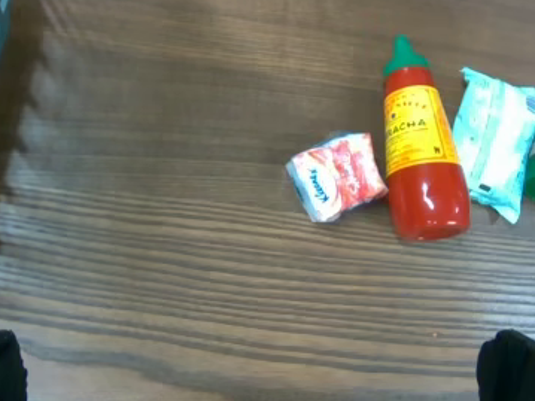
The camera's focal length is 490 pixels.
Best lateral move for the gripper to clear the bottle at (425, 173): left.
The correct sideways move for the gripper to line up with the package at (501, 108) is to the right.
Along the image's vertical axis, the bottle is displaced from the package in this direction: down.
